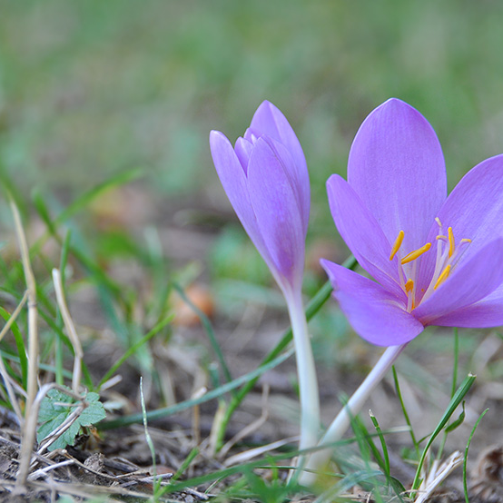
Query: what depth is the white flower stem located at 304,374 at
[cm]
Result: 24.1
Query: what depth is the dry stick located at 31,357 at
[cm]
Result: 22.7
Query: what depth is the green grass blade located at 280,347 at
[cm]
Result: 27.4
